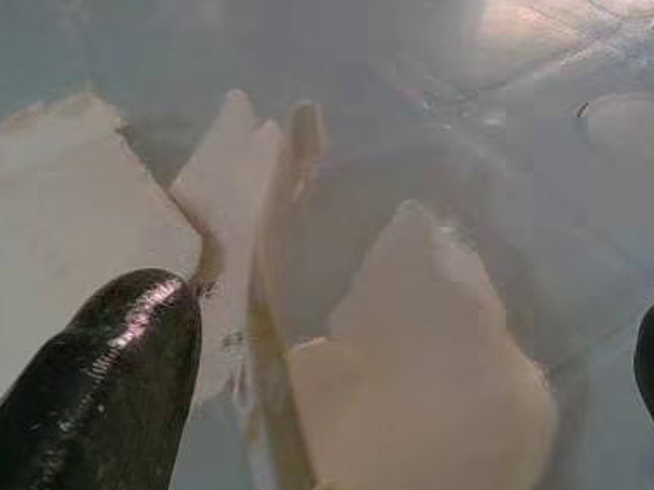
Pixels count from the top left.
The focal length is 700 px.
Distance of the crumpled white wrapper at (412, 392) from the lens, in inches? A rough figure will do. 6 in
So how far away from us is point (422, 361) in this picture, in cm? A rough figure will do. 16 cm
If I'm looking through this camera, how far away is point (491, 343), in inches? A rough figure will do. 6 in
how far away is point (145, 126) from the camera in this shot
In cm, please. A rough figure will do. 28 cm
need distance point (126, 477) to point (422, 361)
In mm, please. 96 mm
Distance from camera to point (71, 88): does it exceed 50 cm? no
